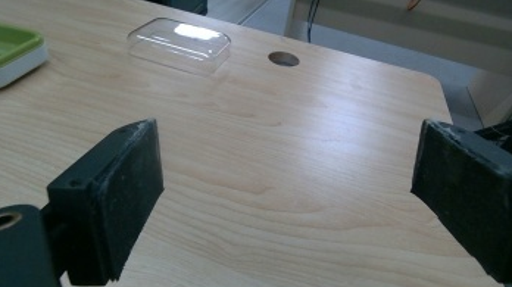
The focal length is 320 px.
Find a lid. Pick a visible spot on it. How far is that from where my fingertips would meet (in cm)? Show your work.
Where the fingertips would meet: pixel (295, 144), depth: about 11.2 cm
Lid: pixel (187, 47), depth: about 42.8 cm
Ahead = object depth - fingertip depth = 42.8 - 11.2 = 31.6 cm
Right of the fingertips: about -11.9 cm
Down from the fingertips: about -11.2 cm
Straight-line distance = sqrt(ahead^2 + right^2 + down^2) = sqrt(31.6^2 + (-11.9)^2 + (-11.2)^2) = 35.6 cm
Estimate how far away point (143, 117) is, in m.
0.340
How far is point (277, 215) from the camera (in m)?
0.267
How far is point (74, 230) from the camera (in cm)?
6.3
